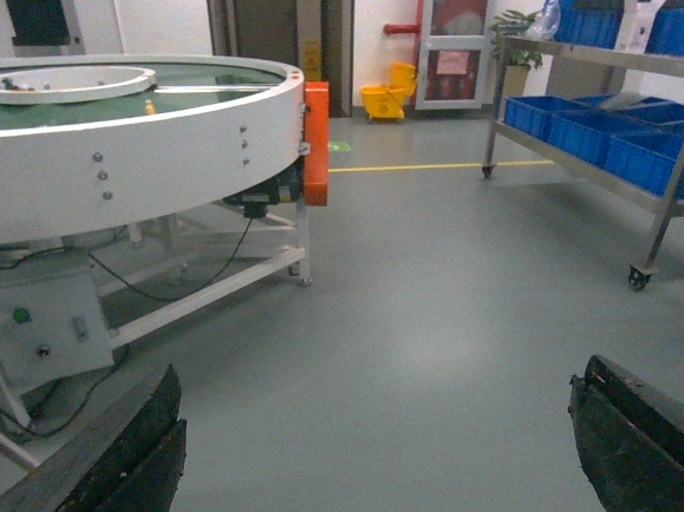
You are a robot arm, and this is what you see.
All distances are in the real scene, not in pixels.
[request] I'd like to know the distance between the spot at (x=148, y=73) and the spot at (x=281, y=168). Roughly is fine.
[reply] About 68 cm
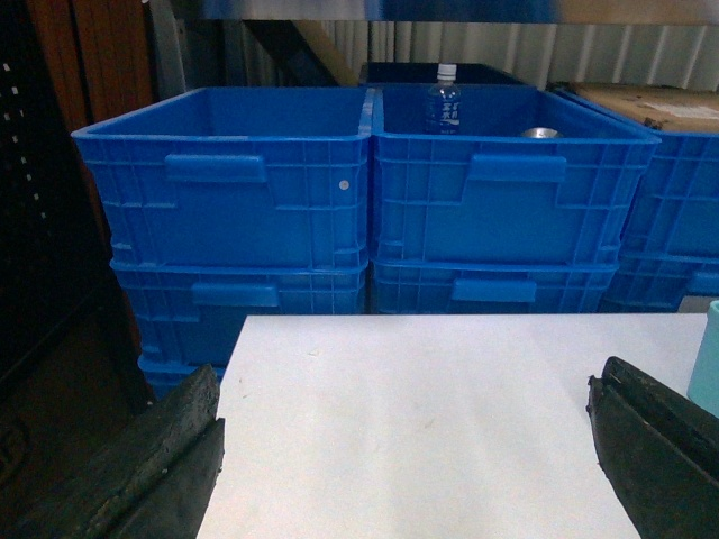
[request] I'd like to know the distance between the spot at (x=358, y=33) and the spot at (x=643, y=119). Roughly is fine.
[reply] About 143 cm
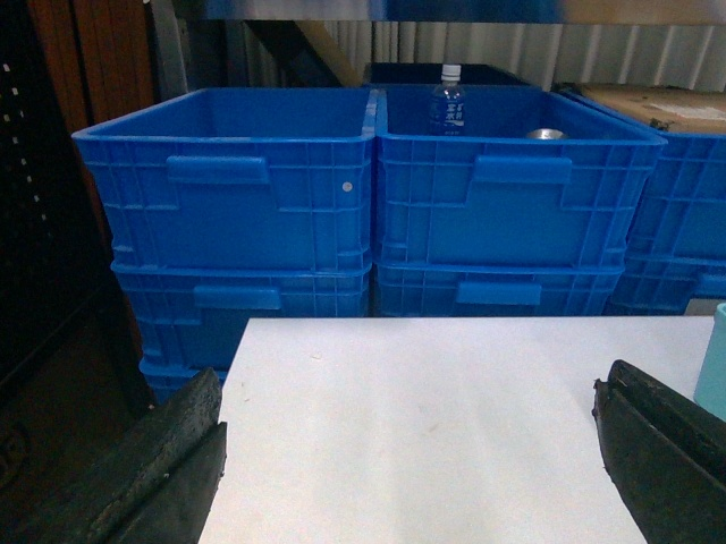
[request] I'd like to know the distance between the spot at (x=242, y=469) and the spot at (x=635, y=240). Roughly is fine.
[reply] About 53 cm
